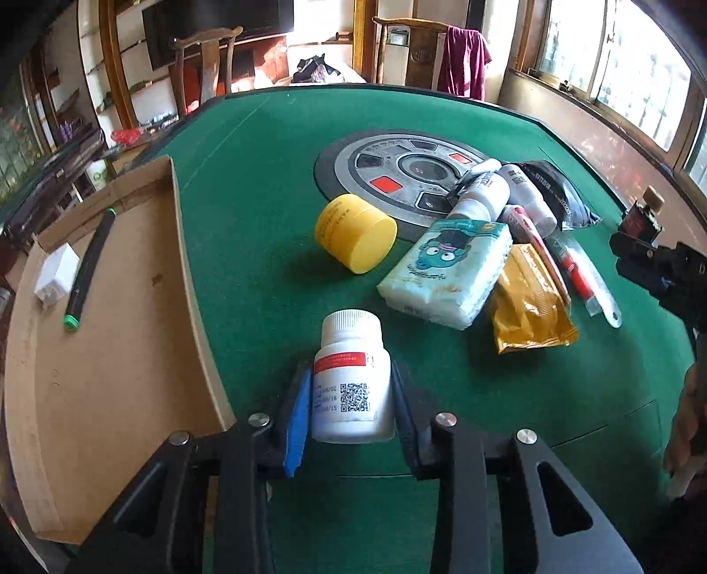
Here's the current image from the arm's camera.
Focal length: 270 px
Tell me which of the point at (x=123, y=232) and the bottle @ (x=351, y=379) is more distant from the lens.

The point at (x=123, y=232), by depth.

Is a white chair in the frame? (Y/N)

N

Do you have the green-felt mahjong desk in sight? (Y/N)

Y

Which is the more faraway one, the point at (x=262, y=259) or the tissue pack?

The point at (x=262, y=259), it's more distant.

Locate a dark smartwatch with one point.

The camera can't see the dark smartwatch from here.

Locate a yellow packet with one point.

(x=528, y=309)

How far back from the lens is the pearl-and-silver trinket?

This photo doesn't show any pearl-and-silver trinket.

